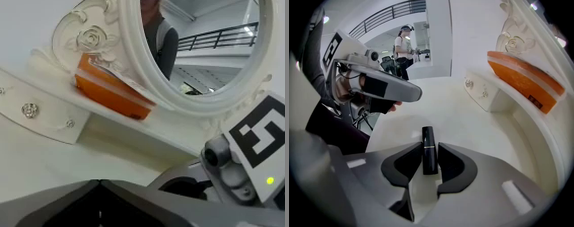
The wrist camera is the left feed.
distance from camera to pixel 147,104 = 27.1cm
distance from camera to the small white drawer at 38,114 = 19.9cm
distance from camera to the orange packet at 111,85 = 22.7cm
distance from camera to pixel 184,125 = 43.9cm
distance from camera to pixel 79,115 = 22.7cm
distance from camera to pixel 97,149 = 28.7cm
